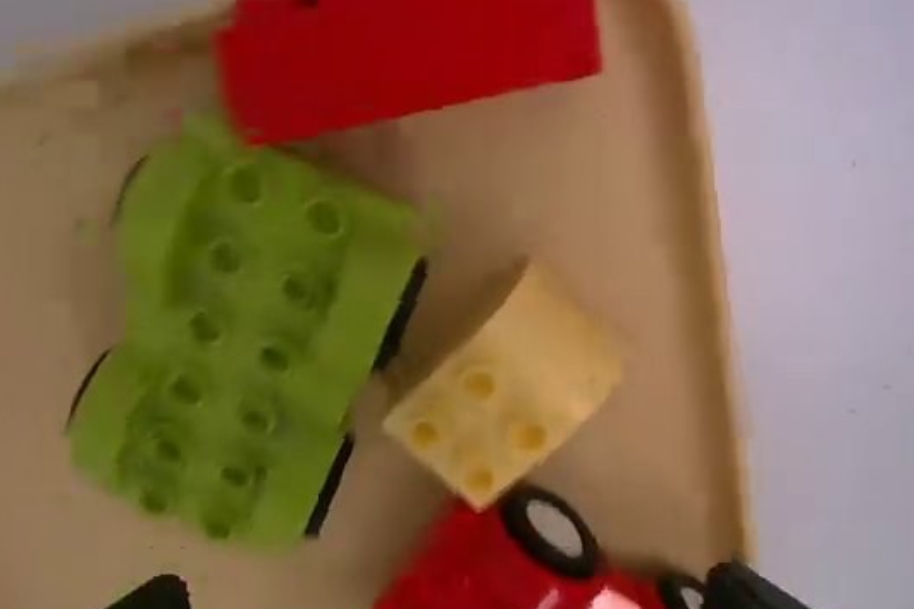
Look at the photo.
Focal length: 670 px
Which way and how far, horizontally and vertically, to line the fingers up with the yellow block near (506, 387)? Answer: right: 0.013 m; up: 0.006 m
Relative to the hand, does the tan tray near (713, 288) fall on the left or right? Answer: right
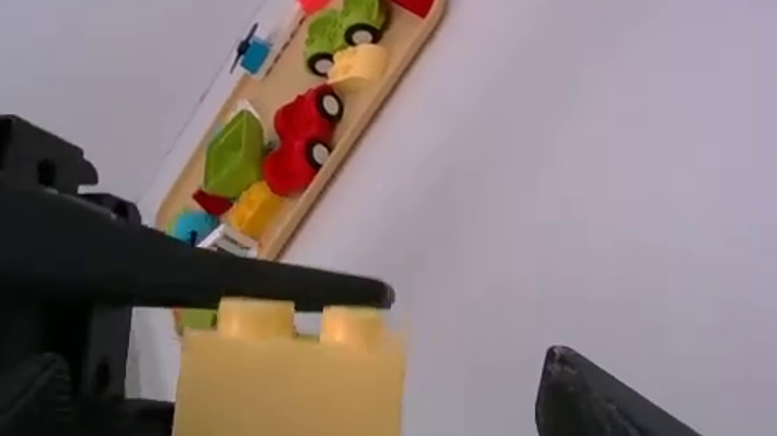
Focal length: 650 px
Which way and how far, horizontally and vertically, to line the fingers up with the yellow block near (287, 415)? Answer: left: 0.002 m; down: 0.000 m
